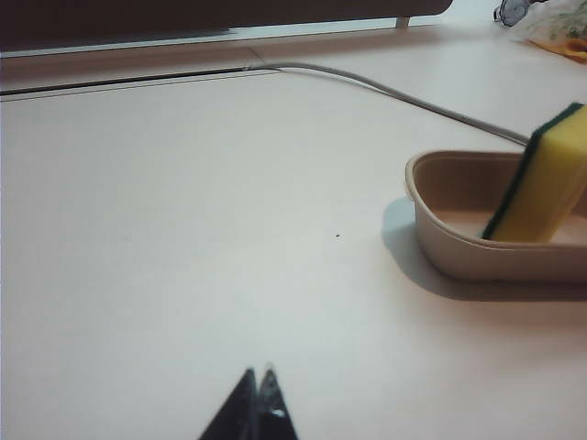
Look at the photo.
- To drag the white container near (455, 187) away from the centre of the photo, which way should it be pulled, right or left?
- Right
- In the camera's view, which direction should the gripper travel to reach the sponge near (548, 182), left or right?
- Right
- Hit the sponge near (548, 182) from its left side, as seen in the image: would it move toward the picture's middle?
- No
